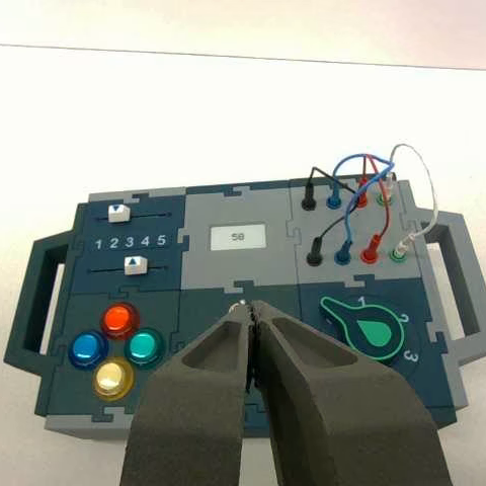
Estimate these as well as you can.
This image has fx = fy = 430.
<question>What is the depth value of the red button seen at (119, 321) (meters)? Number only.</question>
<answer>0.349</answer>
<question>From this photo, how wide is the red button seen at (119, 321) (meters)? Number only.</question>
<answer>0.030</answer>
